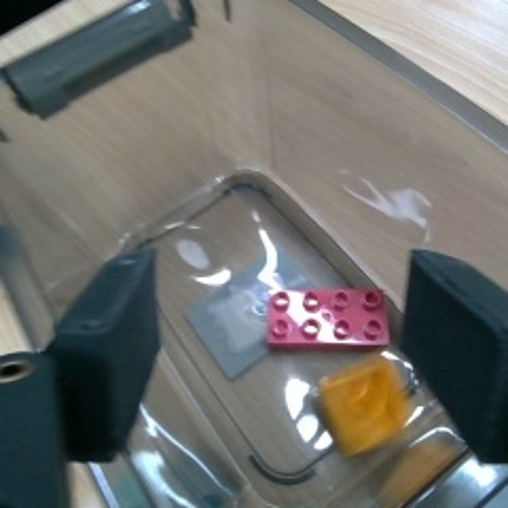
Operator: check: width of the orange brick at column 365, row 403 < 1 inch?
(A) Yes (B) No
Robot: (B) No
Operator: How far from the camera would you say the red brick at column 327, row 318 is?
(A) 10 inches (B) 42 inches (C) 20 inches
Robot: (A) 10 inches
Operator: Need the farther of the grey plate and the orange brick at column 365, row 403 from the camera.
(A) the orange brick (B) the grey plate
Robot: (B) the grey plate
